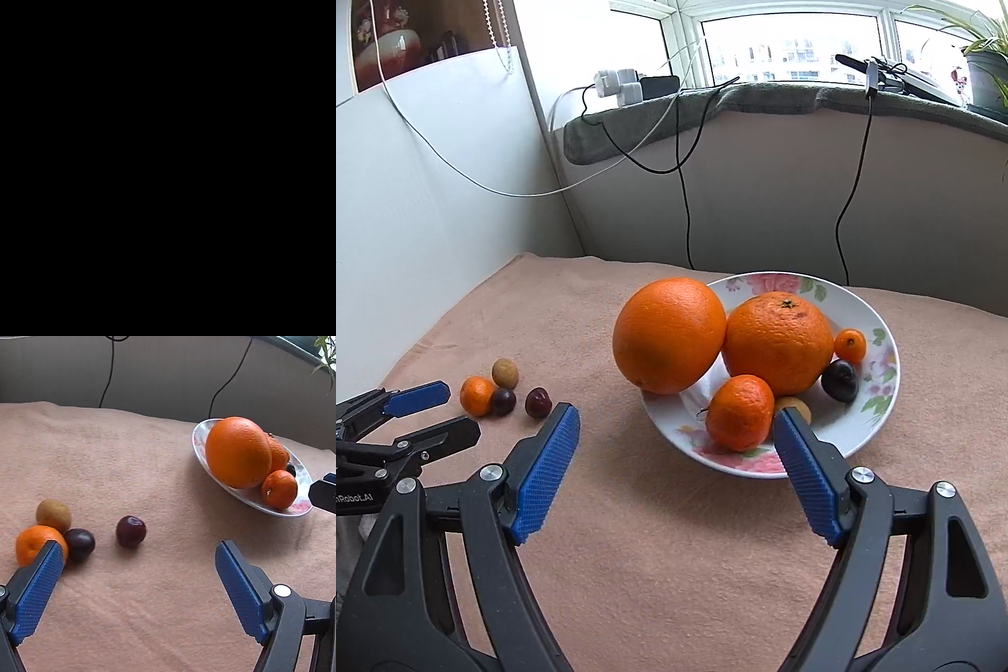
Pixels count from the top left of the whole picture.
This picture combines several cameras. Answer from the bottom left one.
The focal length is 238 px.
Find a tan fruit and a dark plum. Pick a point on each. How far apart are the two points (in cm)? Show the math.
Tan fruit: pixel (52, 514), depth ≈ 17.0 cm
Dark plum: pixel (80, 545), depth ≈ 16.3 cm
Gap in the image plane ≈ 3.1 cm
Depth gap = 17.0 − 16.3 = 0.7 cm
Total distance = √(gap in the image plane² + depth gap²) = √(3.1² + 0.7²) = 3.2 cm
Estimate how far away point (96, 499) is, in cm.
21.5
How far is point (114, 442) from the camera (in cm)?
28.0
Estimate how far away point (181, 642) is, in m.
0.13
